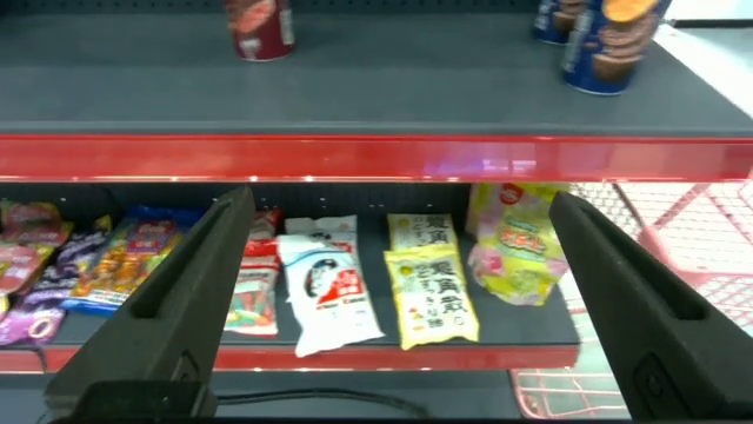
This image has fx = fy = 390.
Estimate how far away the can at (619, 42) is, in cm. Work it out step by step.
True size ≈ 6.3 cm
Edges: (576, 21), (644, 55)
Size in pixels = √((644 − 576)² + (55 − 21)²) = 76 px
Depth = focal length × true size ÷ size in pixels = 390 × 6.3 ÷ 76 = 32.3 cm
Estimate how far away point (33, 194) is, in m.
0.74
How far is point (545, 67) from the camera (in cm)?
39.7
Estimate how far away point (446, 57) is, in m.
0.41
